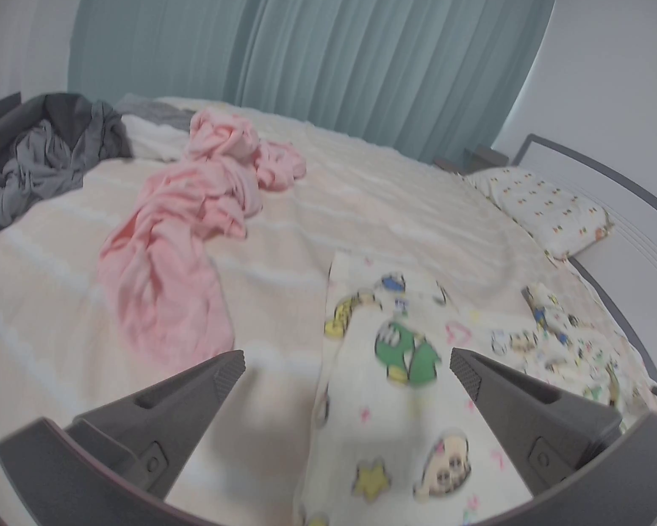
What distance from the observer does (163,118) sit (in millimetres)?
272

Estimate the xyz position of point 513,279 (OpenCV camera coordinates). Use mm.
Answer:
(326, 36, 311)

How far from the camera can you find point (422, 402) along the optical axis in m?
0.12

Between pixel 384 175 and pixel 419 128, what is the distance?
0.94 meters

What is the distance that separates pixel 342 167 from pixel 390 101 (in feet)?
3.12

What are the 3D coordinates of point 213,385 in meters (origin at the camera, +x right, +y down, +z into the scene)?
(-0.045, 0.048, 0.075)

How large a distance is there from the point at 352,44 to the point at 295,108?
18.80 inches

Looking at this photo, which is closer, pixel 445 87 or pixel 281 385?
pixel 281 385

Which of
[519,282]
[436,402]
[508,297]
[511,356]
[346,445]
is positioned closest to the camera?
[346,445]

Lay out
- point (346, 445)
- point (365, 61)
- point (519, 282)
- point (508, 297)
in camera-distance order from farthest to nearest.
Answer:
1. point (365, 61)
2. point (519, 282)
3. point (508, 297)
4. point (346, 445)

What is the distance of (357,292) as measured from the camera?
172 mm

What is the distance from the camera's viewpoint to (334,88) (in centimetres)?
99.5

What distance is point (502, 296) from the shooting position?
0.860ft

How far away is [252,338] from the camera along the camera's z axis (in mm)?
146

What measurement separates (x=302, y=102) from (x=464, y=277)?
4.087ft

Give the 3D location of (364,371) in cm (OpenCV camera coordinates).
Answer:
(2.1, 6.6, 12.6)

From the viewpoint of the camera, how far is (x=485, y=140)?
1.18 meters

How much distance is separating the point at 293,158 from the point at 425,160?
1317mm

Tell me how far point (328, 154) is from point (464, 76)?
1276 mm

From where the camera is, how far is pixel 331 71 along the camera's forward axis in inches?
36.59

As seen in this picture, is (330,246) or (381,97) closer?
(330,246)

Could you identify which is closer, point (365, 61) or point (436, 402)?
point (436, 402)

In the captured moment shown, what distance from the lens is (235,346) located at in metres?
0.14
